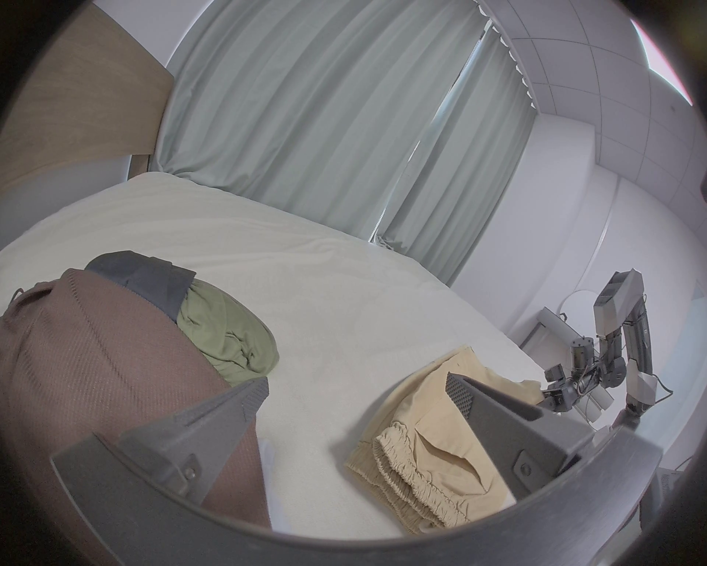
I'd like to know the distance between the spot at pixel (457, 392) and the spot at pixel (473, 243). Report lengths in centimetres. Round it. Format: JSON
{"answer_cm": 238}

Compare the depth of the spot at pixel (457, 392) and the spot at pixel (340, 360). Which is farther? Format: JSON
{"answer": "spot at pixel (340, 360)"}

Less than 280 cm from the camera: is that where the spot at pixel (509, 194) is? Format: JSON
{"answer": true}

